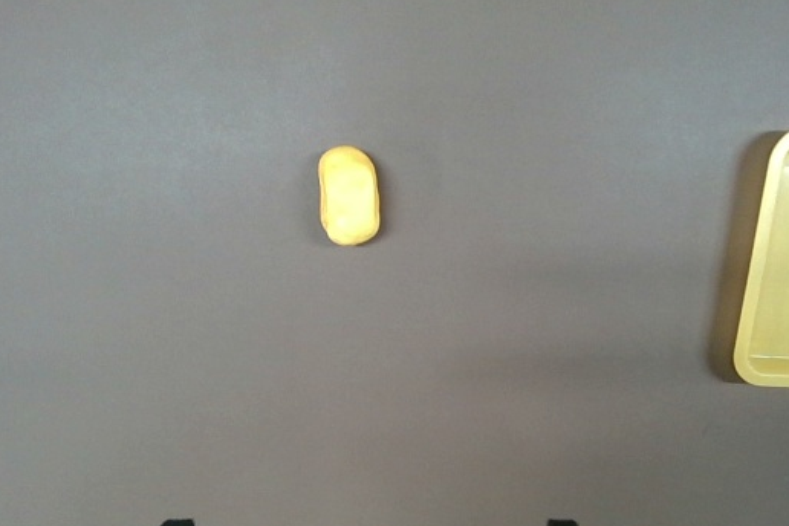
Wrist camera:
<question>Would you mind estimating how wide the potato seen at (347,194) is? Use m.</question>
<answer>0.057m</answer>
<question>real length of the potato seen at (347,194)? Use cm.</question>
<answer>9.1cm</answer>
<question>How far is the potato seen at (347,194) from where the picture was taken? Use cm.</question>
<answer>53.7cm</answer>
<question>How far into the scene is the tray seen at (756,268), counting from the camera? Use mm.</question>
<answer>598mm</answer>
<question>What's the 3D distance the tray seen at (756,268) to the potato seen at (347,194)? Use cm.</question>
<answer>41.6cm</answer>
